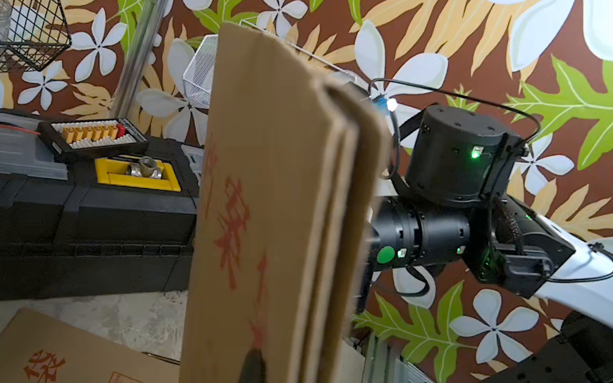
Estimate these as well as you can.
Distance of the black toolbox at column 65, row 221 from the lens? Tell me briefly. That's 45.8cm.
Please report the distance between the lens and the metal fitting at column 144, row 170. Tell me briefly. Estimated at 55.7cm.
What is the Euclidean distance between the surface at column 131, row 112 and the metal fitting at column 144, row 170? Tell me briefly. 40.9cm
